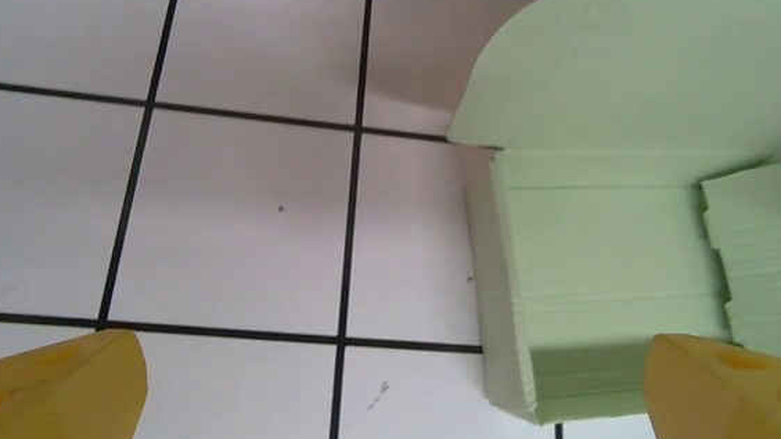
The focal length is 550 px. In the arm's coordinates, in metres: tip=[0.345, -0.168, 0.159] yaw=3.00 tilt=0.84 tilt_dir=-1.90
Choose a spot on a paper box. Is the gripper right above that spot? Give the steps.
Paper box: at (639, 269)
Spot straight below the gripper: (320, 362)
Offset right in the picture ≈ 0.157 m
Offset up in the picture ≈ 0.044 m
Picture right, in the arm's axes = (cos(yaw), sin(yaw)) = (cos(3.00), sin(3.00)) = (-0.990, 0.141)
Picture up, in the arm's axes = (-sin(yaw), cos(yaw)) = (-0.141, -0.990)
Move = offset right × picture right + offset up × picture up = 0.157 × (-0.990, 0.141) + 0.044 × (-0.141, -0.990) = (-0.162, -0.021) m
Goal = tip + move = (0.345, -0.168) + (-0.162, -0.021) = (0.183, -0.189) m
Length of the move = √((-0.162)² + (-0.021)²) = 0.163 m
Lined up (within 0.02 m)? 0.163 ≥ 0.02, so no
